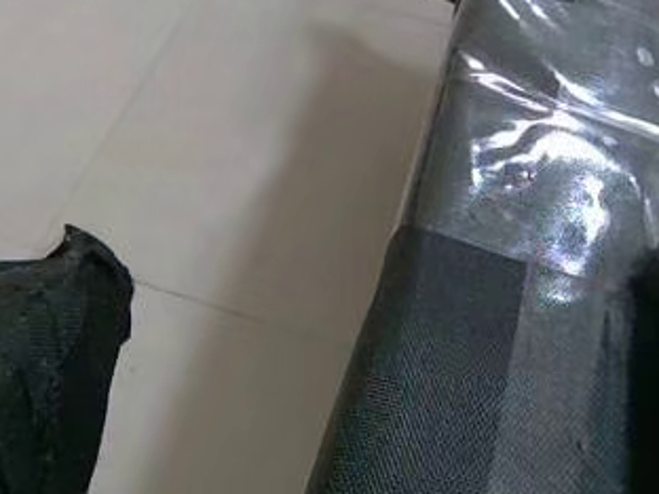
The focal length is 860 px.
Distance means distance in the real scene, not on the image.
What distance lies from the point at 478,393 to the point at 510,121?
48 millimetres

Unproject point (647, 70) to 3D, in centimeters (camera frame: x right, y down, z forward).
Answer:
(5.6, -3.1, 15.0)

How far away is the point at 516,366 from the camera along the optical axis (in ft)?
0.379

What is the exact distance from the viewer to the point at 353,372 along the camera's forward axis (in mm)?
120

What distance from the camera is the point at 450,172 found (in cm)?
13.4

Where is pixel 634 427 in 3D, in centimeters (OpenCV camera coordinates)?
(3.8, 2.2, 11.0)

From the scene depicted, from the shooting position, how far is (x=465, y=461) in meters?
0.108

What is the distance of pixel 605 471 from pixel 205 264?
854 millimetres

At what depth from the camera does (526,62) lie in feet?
0.488

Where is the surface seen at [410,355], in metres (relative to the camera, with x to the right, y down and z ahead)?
(0.011, 0.014, 0.116)

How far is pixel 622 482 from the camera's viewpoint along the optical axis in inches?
4.19

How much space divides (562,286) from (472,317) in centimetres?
1.4

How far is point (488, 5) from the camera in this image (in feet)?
0.520

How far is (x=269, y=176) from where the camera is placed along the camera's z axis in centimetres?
96.8

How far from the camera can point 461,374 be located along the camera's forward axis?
11.4 centimetres
